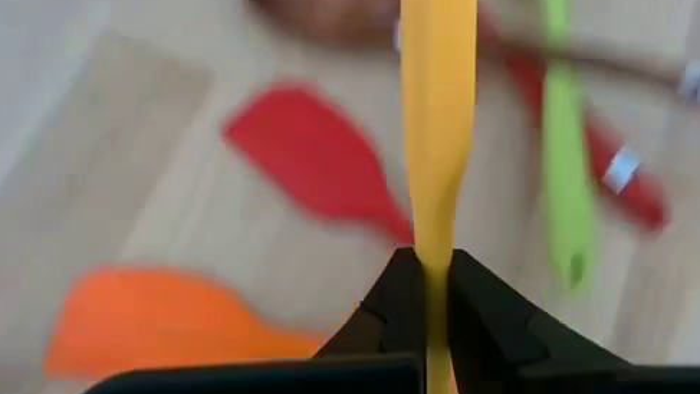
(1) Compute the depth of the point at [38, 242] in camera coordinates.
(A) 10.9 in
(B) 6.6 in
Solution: (B) 6.6 in
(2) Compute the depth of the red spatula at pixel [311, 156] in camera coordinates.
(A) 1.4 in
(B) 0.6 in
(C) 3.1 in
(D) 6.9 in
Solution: (D) 6.9 in
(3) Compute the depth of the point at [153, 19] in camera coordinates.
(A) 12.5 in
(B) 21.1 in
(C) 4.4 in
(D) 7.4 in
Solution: (D) 7.4 in
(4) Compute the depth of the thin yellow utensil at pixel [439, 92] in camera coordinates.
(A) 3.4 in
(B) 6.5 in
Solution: (A) 3.4 in
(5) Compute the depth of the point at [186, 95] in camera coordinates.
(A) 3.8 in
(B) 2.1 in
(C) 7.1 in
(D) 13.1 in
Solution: (C) 7.1 in
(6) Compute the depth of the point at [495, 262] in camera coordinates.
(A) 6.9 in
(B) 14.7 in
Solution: (A) 6.9 in
